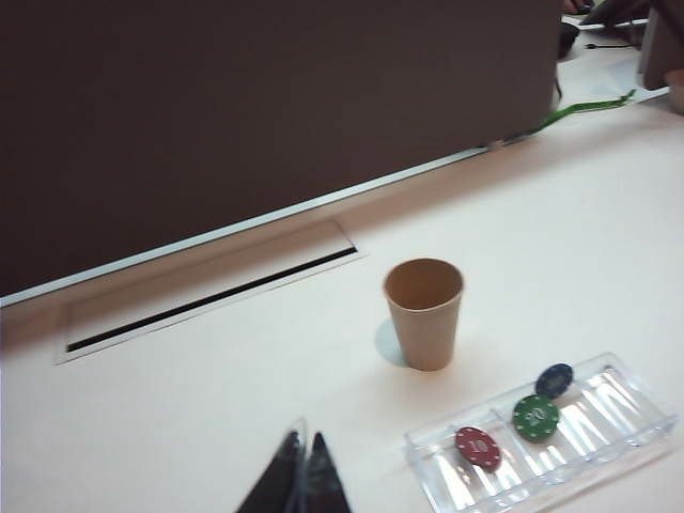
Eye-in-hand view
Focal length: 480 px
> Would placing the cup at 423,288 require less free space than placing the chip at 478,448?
No.
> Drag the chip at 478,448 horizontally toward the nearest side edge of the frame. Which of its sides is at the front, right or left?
Right.
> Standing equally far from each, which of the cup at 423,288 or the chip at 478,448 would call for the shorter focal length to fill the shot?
The cup.
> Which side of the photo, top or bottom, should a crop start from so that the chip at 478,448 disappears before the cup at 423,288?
Bottom.
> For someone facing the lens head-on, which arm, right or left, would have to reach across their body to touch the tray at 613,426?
Right.
